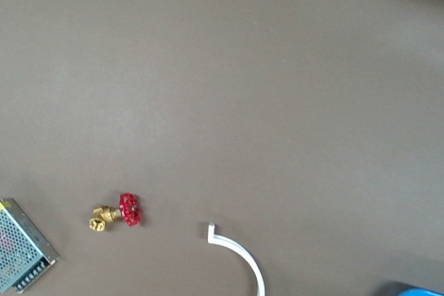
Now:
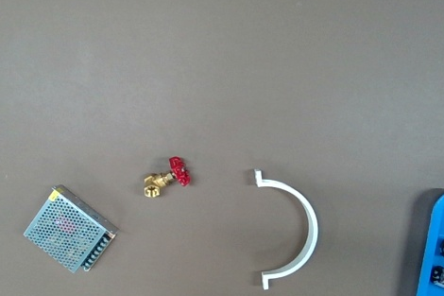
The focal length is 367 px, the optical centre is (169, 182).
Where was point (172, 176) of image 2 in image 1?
[120, 213]
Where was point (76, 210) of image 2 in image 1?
[16, 228]
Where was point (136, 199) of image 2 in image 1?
[82, 228]
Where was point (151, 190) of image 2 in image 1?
[97, 223]
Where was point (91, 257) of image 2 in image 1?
[24, 280]
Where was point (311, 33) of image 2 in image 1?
[292, 93]
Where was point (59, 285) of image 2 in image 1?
out of view
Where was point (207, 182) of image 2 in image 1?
[158, 225]
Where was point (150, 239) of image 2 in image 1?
[89, 273]
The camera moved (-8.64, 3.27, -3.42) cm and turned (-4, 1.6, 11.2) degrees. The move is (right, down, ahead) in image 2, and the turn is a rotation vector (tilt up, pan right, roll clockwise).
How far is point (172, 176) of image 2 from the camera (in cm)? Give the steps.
Same point in image 1: (120, 213)
Lens distortion: small
Corrected for the turn = (120, 213) rotated by (4, -1.6, -11.2) degrees = (114, 197)
Parallax in x = 114 - 172 = -58 px
Pixels from centre = 114 - 169 = -55 px
Depth = (focal length * move right - pixels from centre * move ahead) / parallax = (367 * (-8.64) - (-55) * (-3.42)) / (-58) = (-3170.88 - 188.1) / (-58) = -3358.98 / (-58) = 57.9 cm
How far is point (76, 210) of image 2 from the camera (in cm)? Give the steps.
Same point in image 1: (16, 228)
Lens distortion: small
Corrected for the turn = (16, 228) rotated by (4, -1.6, -11.2) degrees = (15, 233)
Parallax in x = 15 - 76 = -61 px
Pixels from centre = 15 - 169 = -154 px
Depth = (focal length * move right - pixels from centre * move ahead) / parallax = (367 * (-8.64) - (-154) * (-3.42)) / (-61) = (-3170.88 - 526.68) / (-61) = -3697.56 / (-61) = 60.6 cm
